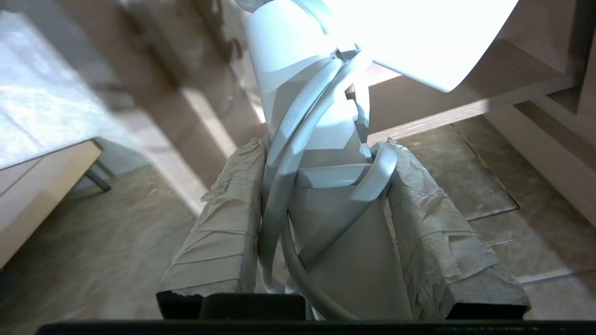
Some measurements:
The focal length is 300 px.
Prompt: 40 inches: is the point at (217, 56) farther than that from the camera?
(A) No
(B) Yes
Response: (A) No

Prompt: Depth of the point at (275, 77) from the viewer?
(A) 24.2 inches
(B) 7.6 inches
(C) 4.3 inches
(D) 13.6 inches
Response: (C) 4.3 inches

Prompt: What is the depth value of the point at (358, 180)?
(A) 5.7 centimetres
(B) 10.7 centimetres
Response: (B) 10.7 centimetres

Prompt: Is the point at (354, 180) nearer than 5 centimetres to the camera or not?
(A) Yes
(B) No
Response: (B) No

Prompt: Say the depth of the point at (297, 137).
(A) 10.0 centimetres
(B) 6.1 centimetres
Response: (A) 10.0 centimetres

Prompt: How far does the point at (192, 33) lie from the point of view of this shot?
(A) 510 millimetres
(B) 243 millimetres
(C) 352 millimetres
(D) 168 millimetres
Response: (C) 352 millimetres

